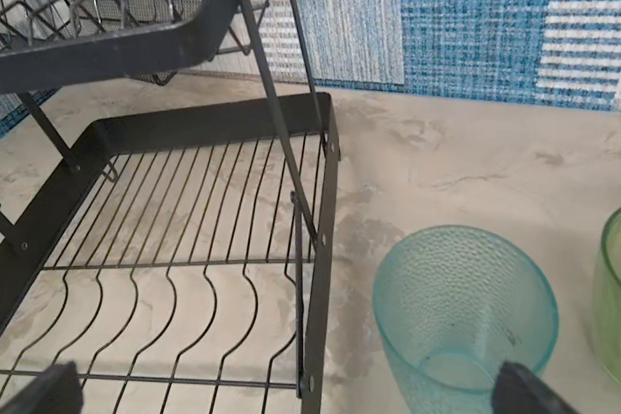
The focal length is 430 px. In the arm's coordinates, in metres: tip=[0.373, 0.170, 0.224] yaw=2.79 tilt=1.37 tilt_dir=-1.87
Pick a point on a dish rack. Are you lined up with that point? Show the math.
Dish rack: pixel (158, 269)
Going straight down, the gripper lands: below the picture
Offset right in the picture ≈ -0.159 m
Offset up in the picture ≈ 0.194 m
Picture right, in the arm's axes = (cos(yaw), sin(yaw)) = (cos(2.79), sin(2.79)) = (-0.939, 0.344)
Picture up, in the arm's axes = (-sin(yaw), cos(yaw)) = (-0.344, -0.939)
Move = offset right × picture right + offset up × picture up = -0.159 × (-0.939, 0.344) + 0.194 × (-0.344, -0.939) = (0.083, -0.237) m
New position = tip + move = (0.373, 0.170) + (0.083, -0.237) = (0.456, -0.067) m
Length of the move = √(0.083² + (-0.237)²) = 0.251 m
Lined up (within 0.02 m)? 0.251 ≥ 0.02, so no
